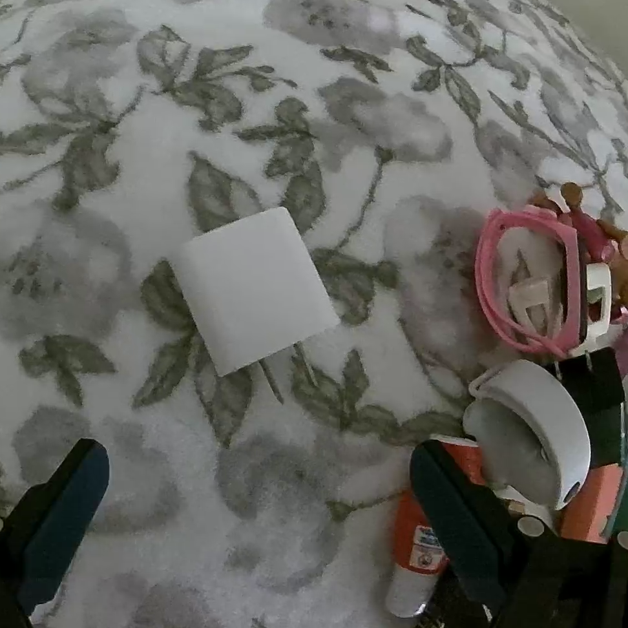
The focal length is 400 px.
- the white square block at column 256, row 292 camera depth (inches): 5
